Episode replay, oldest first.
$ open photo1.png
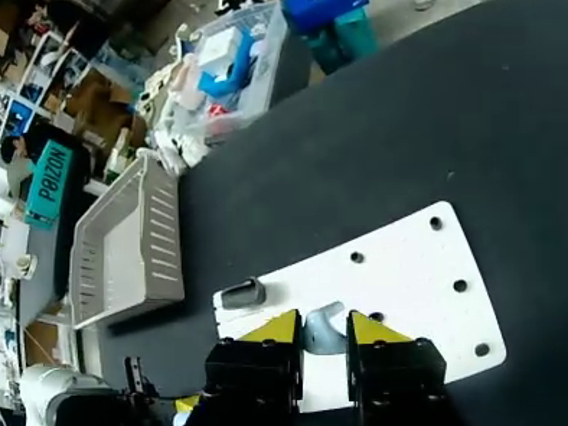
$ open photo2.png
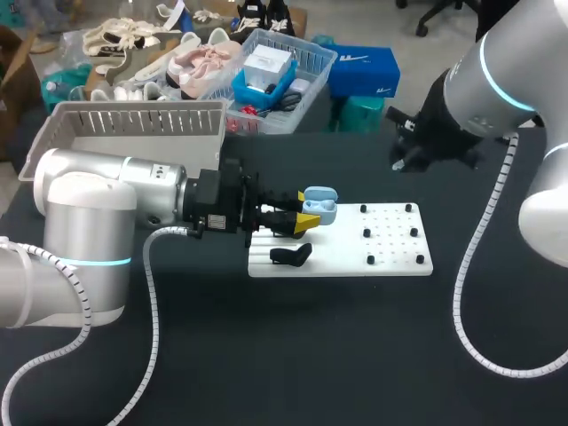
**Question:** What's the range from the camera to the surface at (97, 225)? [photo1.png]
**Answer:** approximately 606 mm

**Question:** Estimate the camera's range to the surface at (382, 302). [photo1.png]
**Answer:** approximately 258 mm

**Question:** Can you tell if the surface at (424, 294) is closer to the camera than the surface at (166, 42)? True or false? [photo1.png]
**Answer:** true

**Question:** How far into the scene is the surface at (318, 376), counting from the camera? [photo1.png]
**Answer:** approximately 272 mm

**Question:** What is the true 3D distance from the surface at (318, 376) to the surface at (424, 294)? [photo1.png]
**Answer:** approximately 133 mm

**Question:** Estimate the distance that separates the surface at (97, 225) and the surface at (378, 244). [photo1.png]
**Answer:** approximately 616 mm

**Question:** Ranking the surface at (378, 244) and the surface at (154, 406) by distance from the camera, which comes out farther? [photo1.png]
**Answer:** the surface at (378, 244)

